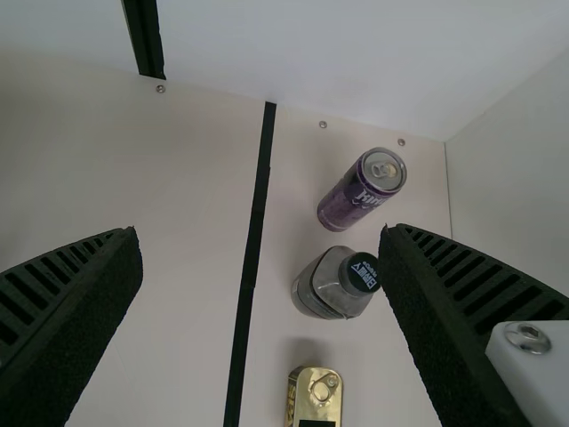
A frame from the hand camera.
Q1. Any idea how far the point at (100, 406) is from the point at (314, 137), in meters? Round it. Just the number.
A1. 0.45

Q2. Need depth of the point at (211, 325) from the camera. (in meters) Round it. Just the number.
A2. 0.43

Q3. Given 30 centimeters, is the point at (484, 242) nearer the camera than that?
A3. No

